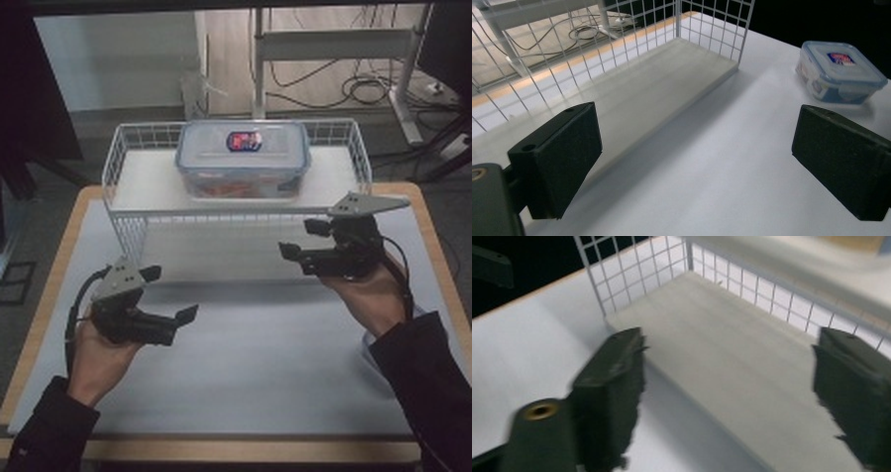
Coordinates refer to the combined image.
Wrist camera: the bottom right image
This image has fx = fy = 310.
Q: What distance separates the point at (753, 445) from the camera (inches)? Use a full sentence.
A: From the lens, the point at (753, 445) is about 10.8 inches away.
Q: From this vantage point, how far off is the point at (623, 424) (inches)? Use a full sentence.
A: Seen from the camera, the point at (623, 424) lies at a depth of 3.1 inches.
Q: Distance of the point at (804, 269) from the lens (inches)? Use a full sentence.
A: The point at (804, 269) has a depth from the camera of 5.0 inches.
